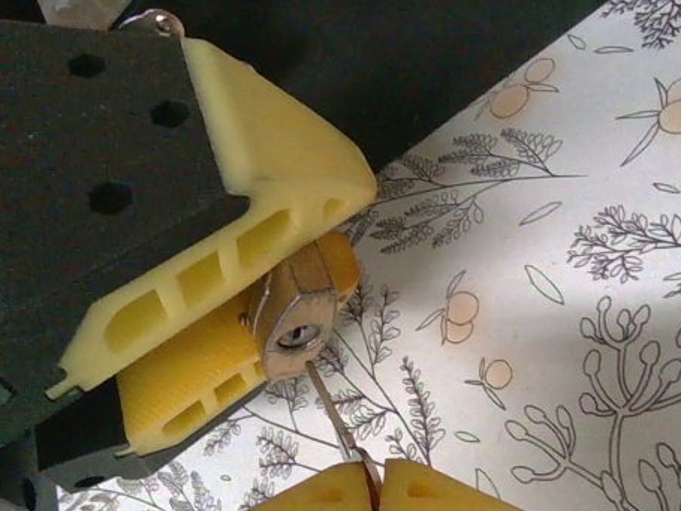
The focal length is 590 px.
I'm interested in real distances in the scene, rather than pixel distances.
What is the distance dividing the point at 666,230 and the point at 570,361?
0.034 meters

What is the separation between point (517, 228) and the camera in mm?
143

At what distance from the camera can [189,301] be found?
0.310 feet

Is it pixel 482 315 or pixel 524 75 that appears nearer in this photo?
pixel 482 315

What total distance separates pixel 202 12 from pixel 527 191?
0.087m

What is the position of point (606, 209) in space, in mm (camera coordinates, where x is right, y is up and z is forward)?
(60, 10, 129)

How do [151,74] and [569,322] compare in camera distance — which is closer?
[151,74]

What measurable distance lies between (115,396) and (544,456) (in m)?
0.087

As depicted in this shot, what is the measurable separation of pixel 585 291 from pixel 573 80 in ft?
0.192

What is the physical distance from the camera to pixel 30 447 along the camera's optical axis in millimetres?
111

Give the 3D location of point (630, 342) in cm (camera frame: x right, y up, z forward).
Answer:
(5.8, -1.7, 11.4)

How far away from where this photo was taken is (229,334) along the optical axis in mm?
122

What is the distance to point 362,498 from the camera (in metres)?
0.077

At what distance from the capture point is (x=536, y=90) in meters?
0.156

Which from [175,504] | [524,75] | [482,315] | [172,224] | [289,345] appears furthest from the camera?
[175,504]

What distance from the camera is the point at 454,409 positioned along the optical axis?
13.5 cm

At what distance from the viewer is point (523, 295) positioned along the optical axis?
13.5cm
